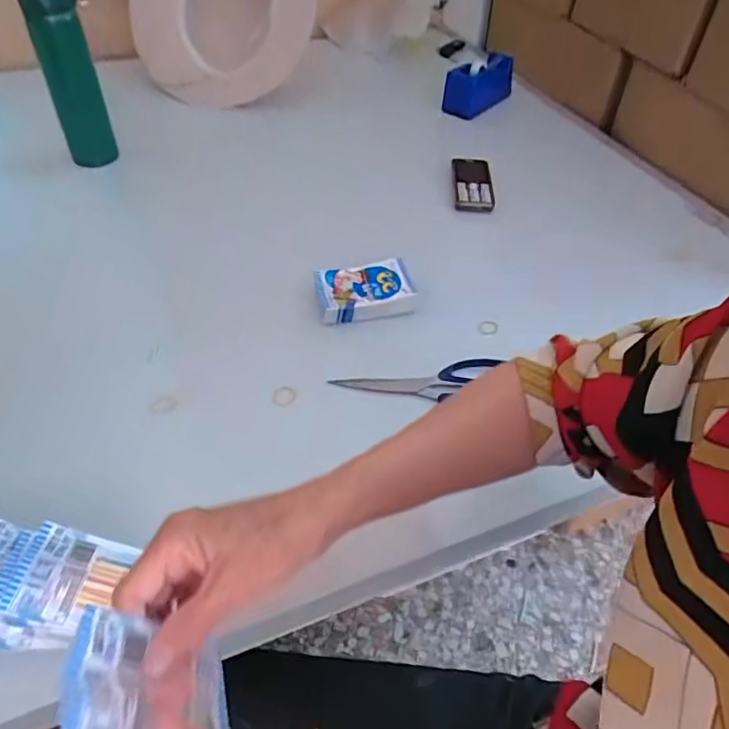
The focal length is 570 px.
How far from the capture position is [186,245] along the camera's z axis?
149.0 centimetres

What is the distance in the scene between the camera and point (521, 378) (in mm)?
395

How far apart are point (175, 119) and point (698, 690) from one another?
1.282 metres

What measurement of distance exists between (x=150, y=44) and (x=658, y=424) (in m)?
1.088

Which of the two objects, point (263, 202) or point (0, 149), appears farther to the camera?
point (263, 202)

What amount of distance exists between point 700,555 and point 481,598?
0.993 meters

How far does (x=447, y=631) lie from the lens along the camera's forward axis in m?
1.084

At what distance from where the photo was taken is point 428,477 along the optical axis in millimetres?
380

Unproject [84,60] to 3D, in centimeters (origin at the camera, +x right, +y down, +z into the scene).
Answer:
(-37.5, -40.7, 76.8)

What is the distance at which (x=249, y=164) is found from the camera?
132.4cm

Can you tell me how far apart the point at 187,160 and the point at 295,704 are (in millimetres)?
1150

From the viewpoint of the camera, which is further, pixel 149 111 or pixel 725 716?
pixel 149 111

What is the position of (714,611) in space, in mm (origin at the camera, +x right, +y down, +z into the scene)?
(140, 99, 229)

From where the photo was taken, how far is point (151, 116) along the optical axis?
1193 millimetres

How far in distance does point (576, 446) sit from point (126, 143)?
1192mm

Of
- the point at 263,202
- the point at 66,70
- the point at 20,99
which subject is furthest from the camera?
the point at 263,202

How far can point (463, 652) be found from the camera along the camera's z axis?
41.43 inches

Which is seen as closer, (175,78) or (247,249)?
(175,78)

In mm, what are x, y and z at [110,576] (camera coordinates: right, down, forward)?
(-186, 155, 419)

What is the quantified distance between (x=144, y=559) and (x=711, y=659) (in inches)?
10.46

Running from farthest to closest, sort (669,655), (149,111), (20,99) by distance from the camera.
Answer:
(149,111) > (20,99) > (669,655)

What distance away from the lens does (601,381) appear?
1.160 ft

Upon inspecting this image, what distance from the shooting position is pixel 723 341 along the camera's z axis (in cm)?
26.8
